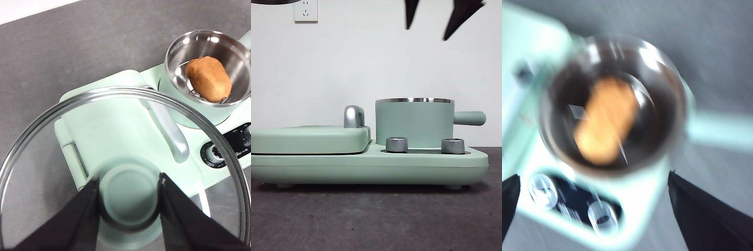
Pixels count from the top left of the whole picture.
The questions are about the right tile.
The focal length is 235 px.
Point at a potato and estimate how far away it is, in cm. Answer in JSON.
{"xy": [605, 126], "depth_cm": 24.4}
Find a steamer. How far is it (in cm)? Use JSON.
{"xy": [611, 110], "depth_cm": 24.5}
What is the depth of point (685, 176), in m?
0.365
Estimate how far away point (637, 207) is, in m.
0.313
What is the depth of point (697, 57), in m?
0.382
